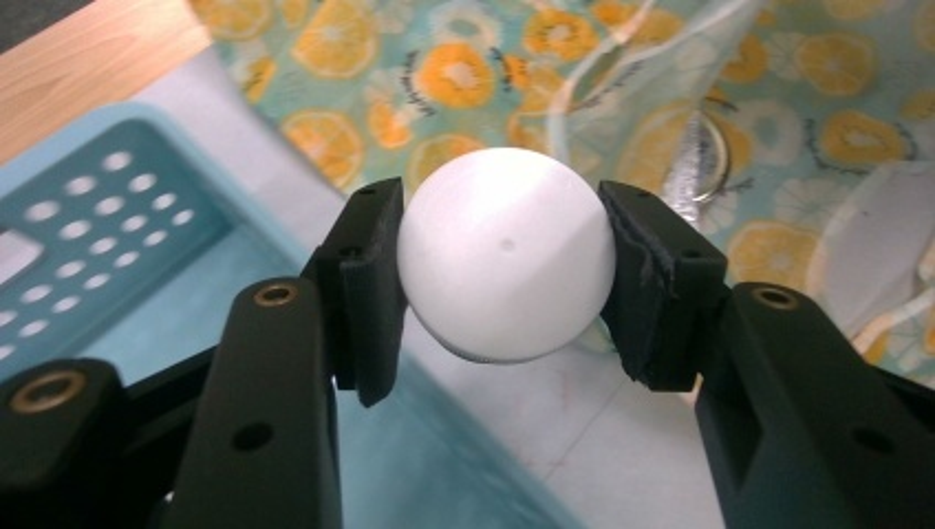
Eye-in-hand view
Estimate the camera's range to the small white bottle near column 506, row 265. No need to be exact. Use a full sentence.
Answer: From where the picture was taken, the small white bottle near column 506, row 265 is about 3 in away.
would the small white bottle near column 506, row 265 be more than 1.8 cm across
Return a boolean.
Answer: true
